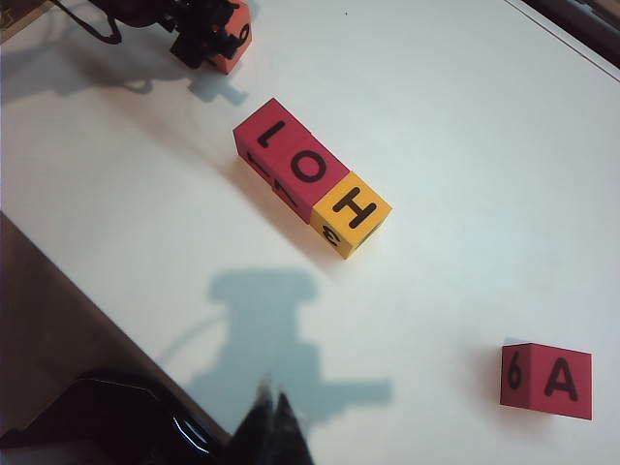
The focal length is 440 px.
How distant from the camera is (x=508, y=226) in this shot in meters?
0.437

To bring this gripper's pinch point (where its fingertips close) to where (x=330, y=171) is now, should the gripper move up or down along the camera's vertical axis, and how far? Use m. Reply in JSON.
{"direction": "up", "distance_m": 0.087}

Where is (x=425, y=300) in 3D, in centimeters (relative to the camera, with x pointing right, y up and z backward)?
(10.2, -6.5, -40.9)

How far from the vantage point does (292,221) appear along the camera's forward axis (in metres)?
0.423

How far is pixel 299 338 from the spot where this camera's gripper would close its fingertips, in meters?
0.302

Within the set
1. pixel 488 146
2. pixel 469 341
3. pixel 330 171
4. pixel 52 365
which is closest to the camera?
pixel 330 171

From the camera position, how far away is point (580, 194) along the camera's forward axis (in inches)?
17.80

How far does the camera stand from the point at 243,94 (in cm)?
46.1

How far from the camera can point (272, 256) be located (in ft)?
1.352

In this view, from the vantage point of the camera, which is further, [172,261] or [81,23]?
[81,23]

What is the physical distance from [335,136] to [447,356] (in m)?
0.239

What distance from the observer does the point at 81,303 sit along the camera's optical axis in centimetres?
111.0

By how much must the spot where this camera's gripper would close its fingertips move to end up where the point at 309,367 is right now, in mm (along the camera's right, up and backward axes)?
(4, -82, -289)

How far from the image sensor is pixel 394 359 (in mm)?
392

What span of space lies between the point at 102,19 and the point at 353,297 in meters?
0.397

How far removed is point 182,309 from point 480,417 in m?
0.276

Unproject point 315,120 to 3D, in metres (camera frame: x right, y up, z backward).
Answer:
(0.000, 0.115, -0.457)

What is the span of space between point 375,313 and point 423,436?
4.29 inches

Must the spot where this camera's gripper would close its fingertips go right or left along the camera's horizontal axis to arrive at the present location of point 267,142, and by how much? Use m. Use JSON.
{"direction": "left", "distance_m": 0.031}

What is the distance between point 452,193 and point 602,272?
6.33 inches

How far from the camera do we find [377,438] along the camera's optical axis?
372 millimetres

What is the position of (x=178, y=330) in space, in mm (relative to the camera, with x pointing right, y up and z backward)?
(-120, -87, -387)

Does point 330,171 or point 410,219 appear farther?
point 410,219

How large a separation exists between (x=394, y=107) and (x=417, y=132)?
0.037 m

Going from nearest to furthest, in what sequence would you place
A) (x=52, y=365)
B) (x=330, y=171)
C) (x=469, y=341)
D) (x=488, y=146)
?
(x=330, y=171) < (x=469, y=341) < (x=488, y=146) < (x=52, y=365)

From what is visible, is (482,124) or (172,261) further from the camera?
(482,124)

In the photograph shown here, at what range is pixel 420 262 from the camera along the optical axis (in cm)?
42.0
